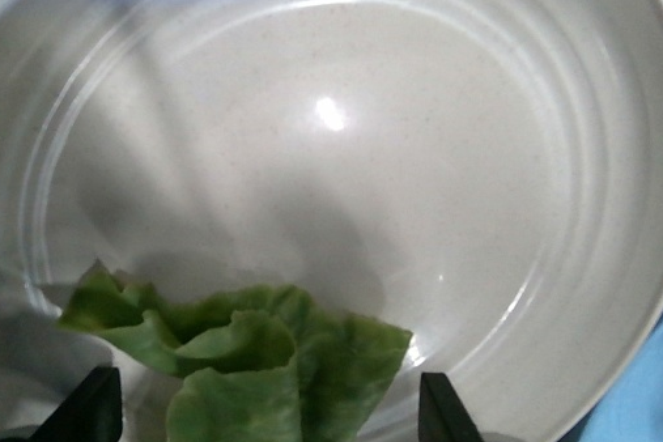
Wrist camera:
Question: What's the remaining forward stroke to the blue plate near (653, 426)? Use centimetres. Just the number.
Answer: 5

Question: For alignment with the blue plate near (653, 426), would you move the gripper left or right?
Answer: right

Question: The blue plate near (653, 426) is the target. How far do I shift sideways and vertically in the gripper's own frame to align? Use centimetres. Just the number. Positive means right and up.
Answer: 16, -4

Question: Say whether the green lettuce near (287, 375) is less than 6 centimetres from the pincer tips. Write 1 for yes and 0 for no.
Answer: 1

